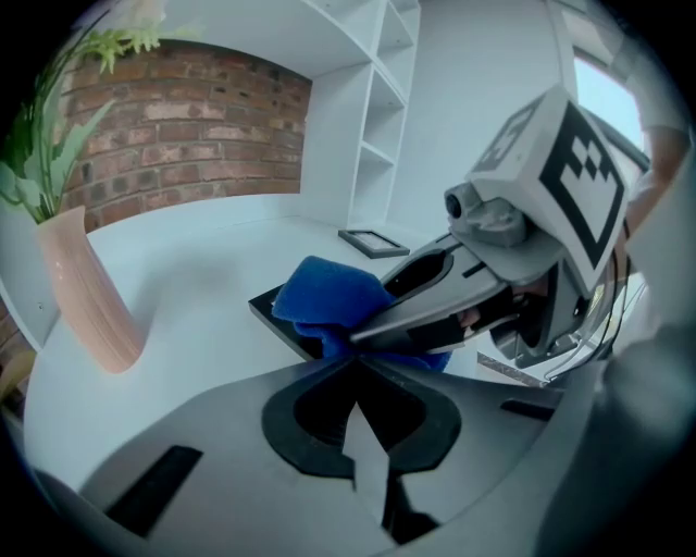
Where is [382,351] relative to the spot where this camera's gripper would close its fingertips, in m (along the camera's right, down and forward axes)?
(0.014, 0.002, 0.002)

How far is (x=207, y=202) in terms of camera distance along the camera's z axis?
12.39 inches

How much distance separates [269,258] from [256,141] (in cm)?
45.5

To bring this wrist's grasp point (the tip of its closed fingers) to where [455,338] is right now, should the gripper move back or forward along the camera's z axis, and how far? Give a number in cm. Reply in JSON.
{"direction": "back", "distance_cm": 1.8}

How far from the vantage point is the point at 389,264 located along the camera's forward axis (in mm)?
305

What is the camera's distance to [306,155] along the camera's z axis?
0.464 metres

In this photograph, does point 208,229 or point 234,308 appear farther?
point 208,229

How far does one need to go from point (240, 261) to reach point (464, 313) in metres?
0.291

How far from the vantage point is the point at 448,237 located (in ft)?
0.420

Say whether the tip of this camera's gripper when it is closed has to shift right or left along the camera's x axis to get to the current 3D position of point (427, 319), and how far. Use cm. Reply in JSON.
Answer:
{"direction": "right", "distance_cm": 3.7}

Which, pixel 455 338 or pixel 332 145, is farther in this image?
pixel 332 145

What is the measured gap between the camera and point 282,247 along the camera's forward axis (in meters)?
0.302

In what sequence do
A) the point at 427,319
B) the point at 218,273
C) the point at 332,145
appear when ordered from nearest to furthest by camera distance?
the point at 427,319 < the point at 218,273 < the point at 332,145

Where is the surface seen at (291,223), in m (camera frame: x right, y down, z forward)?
(-0.182, -0.159, 0.466)

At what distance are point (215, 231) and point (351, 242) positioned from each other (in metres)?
0.351

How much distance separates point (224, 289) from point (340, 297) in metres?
0.158

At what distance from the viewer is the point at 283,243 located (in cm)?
32.0

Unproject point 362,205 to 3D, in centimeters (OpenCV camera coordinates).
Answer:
(4.7, -32.0, 70.2)

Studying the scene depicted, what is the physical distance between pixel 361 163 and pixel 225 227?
1.907 feet

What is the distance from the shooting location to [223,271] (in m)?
0.202

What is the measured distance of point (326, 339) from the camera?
119 millimetres

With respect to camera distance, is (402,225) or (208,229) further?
(402,225)

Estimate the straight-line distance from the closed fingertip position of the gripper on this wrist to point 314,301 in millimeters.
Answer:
49

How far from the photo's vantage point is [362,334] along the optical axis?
111 millimetres

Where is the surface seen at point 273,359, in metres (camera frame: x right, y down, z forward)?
(-0.062, 0.066, 0.113)

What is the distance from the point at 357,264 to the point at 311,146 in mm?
453

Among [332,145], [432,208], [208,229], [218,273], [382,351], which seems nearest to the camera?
[382,351]
